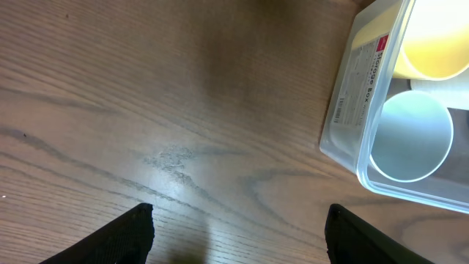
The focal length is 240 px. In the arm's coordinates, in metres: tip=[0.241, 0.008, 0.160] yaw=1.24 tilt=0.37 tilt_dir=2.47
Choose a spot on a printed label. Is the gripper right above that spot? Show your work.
Printed label: at (359, 84)
Going straight down, the gripper lands at: (215, 146)
Offset right in the image ≈ 0.122 m
Offset up in the image ≈ 0.064 m
Image right, in the arm's axes = (cos(yaw), sin(yaw)) = (cos(1.24), sin(1.24)) = (0.325, 0.946)
Image up, in the arm's axes = (-sin(yaw), cos(yaw)) = (-0.946, 0.325)
Move = offset right × image right + offset up × image up = 0.122 × (0.325, 0.946) + 0.064 × (-0.946, 0.325) = (-0.021, 0.136) m
New position = tip + move = (0.241, 0.008) + (-0.021, 0.136) = (0.220, 0.144) m
Length of the move = √((-0.021)² + 0.136²) = 0.138 m
Lined up (within 0.02 m)? 0.138 ≥ 0.02, so no
